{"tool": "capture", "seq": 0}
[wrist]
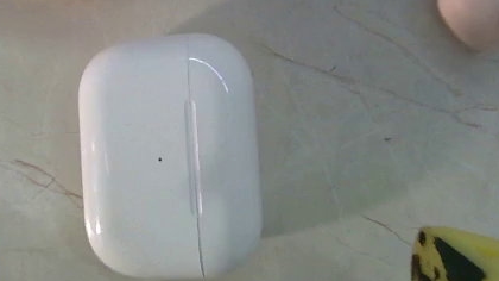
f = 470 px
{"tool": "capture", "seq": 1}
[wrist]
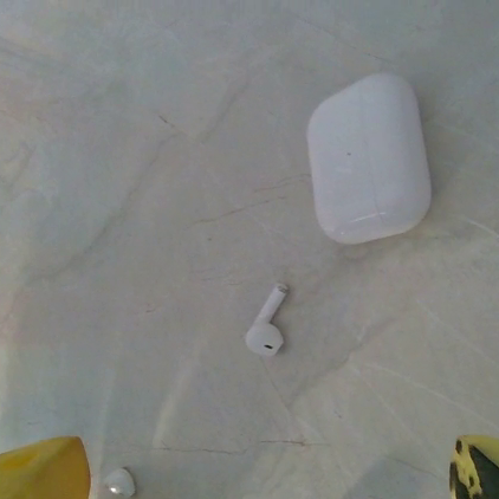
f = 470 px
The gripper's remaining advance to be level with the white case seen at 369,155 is 98 mm.
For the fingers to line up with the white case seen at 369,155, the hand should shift 36 mm right.
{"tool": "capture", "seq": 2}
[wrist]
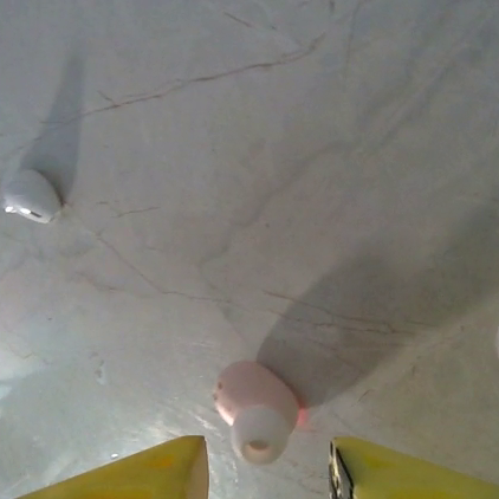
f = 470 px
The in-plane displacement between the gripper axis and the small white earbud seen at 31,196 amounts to 73 mm left and 34 mm up.
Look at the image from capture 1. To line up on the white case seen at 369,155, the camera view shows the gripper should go up.
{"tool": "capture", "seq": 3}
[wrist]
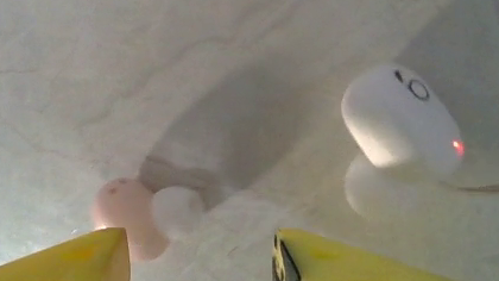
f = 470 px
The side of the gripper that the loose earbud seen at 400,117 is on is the right.
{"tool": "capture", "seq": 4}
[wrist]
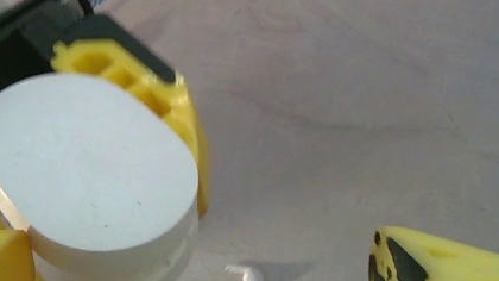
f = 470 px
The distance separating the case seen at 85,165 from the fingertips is 30 mm.
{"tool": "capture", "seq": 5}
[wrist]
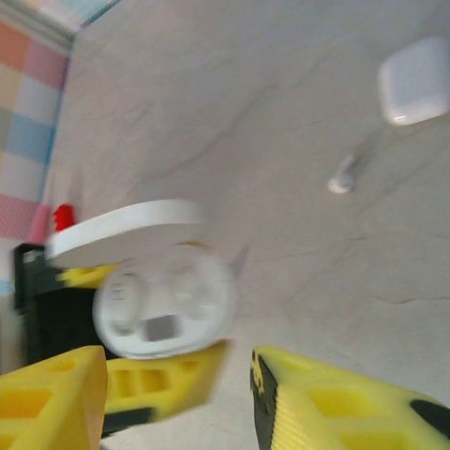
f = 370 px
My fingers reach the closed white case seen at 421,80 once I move 172 mm right, 51 mm up and 208 mm forward.
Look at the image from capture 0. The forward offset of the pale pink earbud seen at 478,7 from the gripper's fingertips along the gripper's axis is 39 mm.
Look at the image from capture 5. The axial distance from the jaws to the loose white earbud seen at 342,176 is 216 mm.
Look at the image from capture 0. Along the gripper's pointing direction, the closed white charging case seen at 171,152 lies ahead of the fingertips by 21 mm.
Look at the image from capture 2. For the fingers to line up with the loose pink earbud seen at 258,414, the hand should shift 2 mm left.
